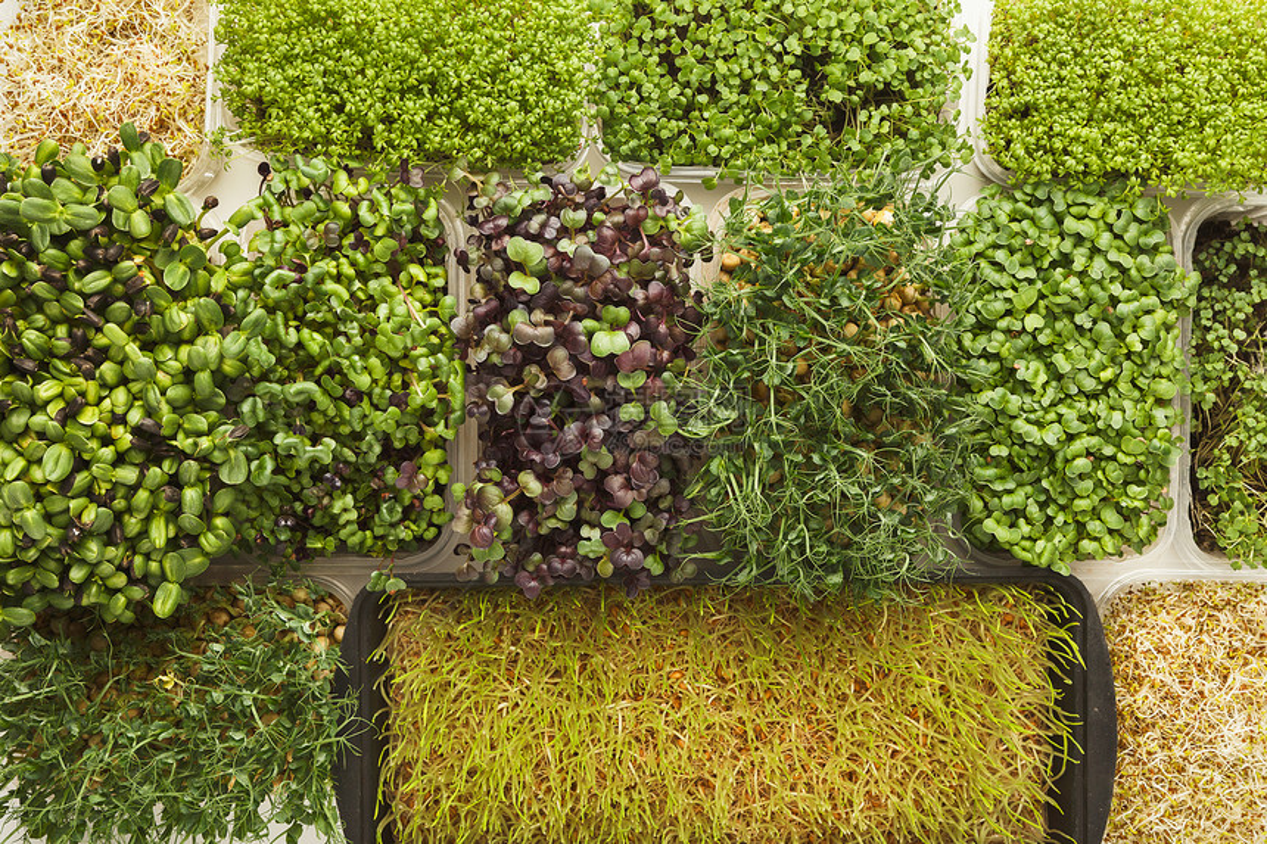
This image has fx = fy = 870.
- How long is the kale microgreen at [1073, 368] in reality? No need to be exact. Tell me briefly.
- It's about 172 mm long.
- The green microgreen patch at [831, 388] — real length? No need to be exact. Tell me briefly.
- 168 mm end to end.
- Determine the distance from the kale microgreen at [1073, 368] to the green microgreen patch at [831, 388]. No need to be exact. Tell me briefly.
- Estimated: 123 mm.
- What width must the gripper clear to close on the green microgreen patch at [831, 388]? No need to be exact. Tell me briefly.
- I'd put it at 113 mm.
